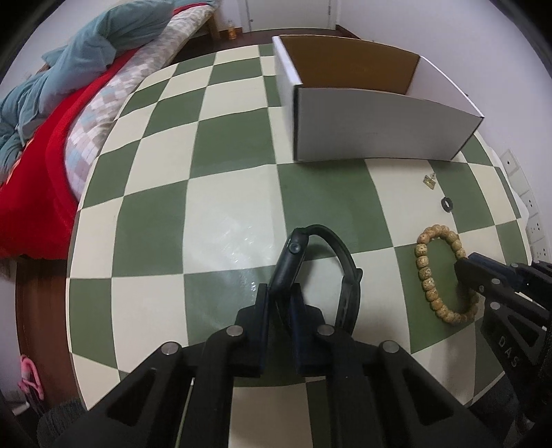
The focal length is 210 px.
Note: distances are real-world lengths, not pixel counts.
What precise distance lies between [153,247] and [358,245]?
0.502 ft

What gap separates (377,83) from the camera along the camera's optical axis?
7.46 inches

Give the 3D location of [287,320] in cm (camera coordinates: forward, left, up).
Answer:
(11.5, -0.6, -5.0)

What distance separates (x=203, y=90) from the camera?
21.7 centimetres

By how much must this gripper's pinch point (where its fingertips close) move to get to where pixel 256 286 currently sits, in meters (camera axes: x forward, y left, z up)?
(0.002, 0.014, 0.001)

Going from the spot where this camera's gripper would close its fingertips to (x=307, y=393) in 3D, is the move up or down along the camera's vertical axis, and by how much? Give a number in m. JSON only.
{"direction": "down", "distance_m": 0.067}

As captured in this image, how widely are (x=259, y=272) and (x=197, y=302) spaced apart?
48mm

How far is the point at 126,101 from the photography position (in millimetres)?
239

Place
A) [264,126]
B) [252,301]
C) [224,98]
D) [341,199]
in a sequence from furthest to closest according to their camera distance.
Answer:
[224,98] > [264,126] > [341,199] > [252,301]

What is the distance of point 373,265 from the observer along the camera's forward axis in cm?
13.3

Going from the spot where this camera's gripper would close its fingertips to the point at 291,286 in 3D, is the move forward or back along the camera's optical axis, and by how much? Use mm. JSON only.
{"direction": "back", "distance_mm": 21}

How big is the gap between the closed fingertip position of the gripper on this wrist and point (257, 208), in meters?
0.059

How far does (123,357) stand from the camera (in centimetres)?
11.3

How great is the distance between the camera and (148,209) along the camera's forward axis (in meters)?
0.157

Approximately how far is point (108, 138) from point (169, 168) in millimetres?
163

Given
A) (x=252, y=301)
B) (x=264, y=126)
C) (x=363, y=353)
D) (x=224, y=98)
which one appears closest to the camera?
(x=363, y=353)

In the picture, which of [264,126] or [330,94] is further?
[264,126]

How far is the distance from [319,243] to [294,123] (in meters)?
0.083

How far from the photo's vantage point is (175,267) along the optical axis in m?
0.138

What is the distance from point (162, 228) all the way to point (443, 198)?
24.4cm

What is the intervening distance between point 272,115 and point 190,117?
95mm

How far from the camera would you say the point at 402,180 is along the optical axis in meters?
0.156

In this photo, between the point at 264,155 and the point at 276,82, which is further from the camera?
the point at 276,82

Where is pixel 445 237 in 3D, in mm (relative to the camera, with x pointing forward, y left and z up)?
(133, -138, -3)

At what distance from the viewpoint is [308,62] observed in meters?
0.170

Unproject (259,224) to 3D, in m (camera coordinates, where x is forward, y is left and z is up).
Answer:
(0.147, 0.013, 0.006)

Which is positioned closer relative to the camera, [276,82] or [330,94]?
[330,94]
